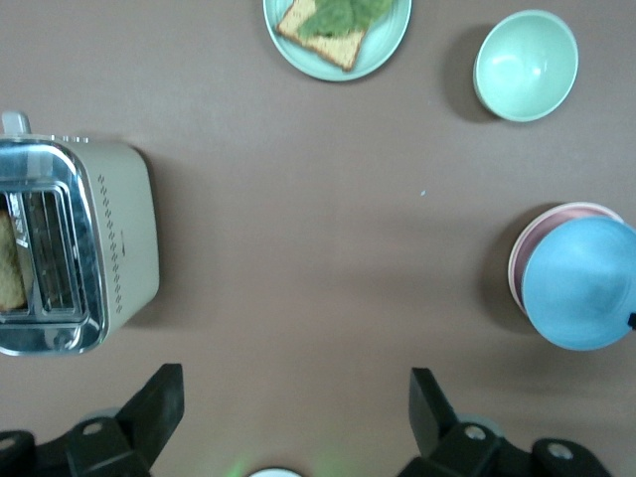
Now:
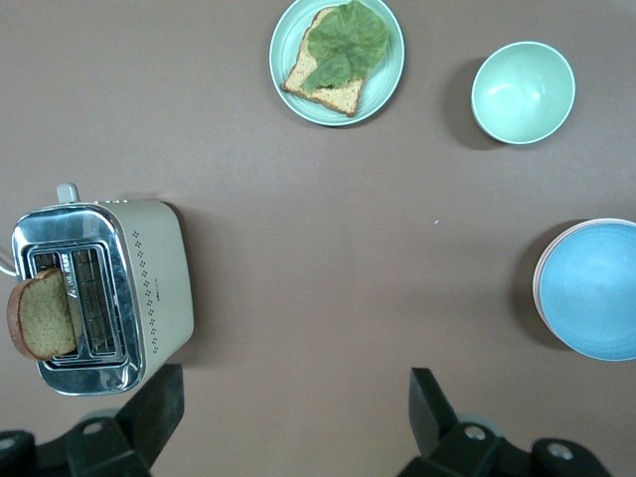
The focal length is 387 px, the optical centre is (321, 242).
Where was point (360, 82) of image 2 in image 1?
[360, 35]
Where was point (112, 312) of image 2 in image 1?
[71, 265]
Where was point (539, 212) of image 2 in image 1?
[522, 192]
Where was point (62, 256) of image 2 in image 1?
[10, 198]
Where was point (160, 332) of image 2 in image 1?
[124, 290]
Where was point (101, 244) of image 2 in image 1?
[60, 188]
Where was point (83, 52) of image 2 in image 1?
out of view
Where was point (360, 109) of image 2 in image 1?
[357, 65]
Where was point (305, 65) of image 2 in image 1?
[303, 6]
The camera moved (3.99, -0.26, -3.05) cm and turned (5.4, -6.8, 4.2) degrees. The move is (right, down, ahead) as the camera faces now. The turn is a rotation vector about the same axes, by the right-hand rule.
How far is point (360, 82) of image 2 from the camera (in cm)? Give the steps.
Match in image 1: (360, 35)
Lens distortion: small
Corrected for the turn = (360, 35) rotated by (-5.4, 6.8, -4.2) degrees = (391, 73)
Parallax in x = 391 − 360 = 31 px
Pixels from centre = 391 − 321 = 70 px
Depth = (focal length × move right − pixels from centre × move ahead) / parallax = (387 × 3.99 − 70 × (-3.05)) / 31 = (1544.13 − (-213.5)) / 31 = 1757.63 / 31 = 56.7 cm
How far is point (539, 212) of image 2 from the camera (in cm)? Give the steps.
Match in image 1: (522, 192)
Lens distortion: small
Corrected for the turn = (522, 192) rotated by (-5.4, 6.8, -4.2) degrees = (579, 209)
Parallax in x = 579 − 539 = 40 px
Pixels from centre = 579 − 321 = 258 px
Depth = (focal length × move right − pixels from centre × move ahead) / parallax = (387 × 3.99 − 258 × (-3.05)) / 40 = (1544.13 − (-786.9)) / 40 = 2331.03 / 40 = 58.3 cm
